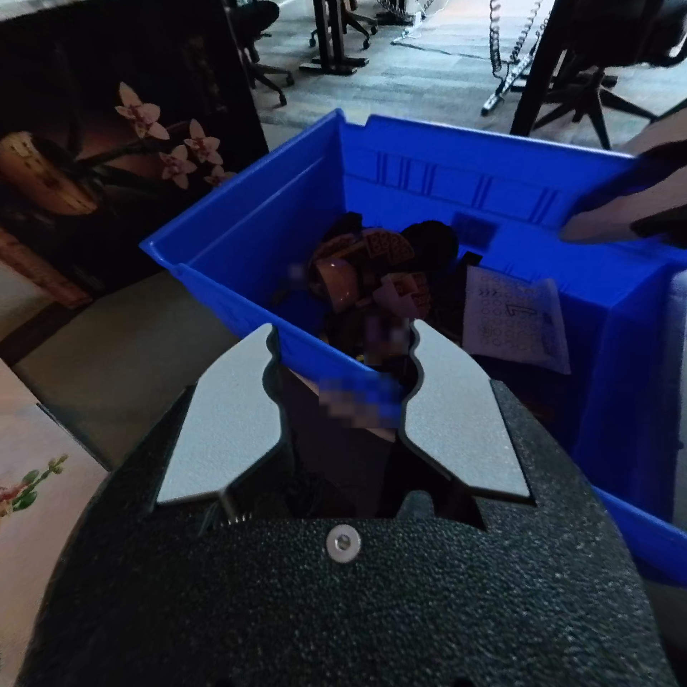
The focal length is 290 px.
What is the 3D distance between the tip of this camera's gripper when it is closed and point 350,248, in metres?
0.135

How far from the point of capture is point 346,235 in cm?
26.4

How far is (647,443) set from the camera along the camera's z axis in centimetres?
13.9

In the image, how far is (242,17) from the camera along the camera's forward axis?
187.1 centimetres

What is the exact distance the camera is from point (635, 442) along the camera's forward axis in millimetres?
145

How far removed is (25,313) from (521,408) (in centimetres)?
46.5

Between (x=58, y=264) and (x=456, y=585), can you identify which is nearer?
(x=456, y=585)

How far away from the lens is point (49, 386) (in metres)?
0.261

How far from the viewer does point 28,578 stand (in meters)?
0.182

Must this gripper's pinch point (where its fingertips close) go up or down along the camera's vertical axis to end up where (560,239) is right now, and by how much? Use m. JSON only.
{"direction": "up", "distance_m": 0.068}

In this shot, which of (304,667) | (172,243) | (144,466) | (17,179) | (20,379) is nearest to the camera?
(304,667)

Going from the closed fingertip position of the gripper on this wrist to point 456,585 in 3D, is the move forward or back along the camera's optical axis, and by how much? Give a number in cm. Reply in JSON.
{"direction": "back", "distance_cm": 10.0}

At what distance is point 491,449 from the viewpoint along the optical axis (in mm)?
69

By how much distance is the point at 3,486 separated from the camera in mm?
213

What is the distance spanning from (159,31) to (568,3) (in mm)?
1400

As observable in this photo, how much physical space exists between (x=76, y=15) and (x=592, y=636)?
0.354 metres

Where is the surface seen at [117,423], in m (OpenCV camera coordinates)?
(-0.183, 0.065, 0.234)

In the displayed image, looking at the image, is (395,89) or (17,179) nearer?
(17,179)

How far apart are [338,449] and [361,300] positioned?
0.122 meters

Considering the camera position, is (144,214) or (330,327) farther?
(144,214)

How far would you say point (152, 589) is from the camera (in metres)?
0.045

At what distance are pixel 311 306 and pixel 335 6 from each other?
3.263 m

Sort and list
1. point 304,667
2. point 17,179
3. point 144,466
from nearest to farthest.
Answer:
1. point 304,667
2. point 144,466
3. point 17,179

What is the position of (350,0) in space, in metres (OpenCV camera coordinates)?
(0.061, -3.156, 2.649)

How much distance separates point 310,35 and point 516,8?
1918 millimetres

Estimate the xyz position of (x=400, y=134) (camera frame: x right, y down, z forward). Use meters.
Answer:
(0.047, -0.172, 0.237)

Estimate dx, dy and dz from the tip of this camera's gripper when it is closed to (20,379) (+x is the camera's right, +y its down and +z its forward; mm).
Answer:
(-300, 43, 124)
